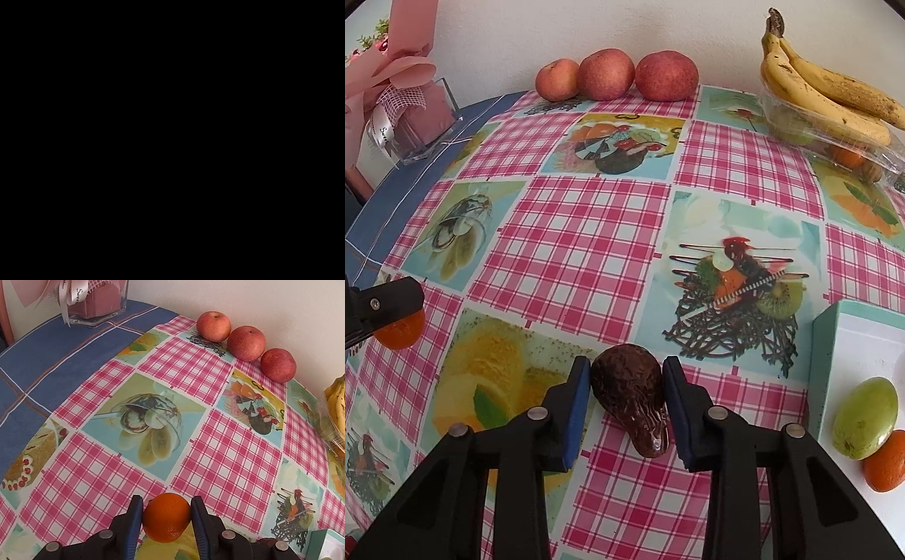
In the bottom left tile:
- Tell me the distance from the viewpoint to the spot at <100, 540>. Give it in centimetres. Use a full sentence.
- From where the picture was taken, the spot at <100, 540> is about 6.2 centimetres away.
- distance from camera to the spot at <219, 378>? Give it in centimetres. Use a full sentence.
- The estimated depth of the spot at <219, 378> from the camera is 27.6 centimetres.
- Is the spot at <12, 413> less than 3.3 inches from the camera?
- No
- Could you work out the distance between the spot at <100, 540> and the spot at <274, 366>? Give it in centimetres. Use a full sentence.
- In the real scene, the spot at <100, 540> and the spot at <274, 366> are separated by 36.7 centimetres, point to point.
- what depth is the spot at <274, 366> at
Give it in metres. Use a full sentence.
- Relative to the camera, the spot at <274, 366> sits at a depth of 0.299 metres.
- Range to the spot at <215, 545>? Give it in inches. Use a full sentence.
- Along the camera's viewing axis, the spot at <215, 545> is 2.5 inches out.
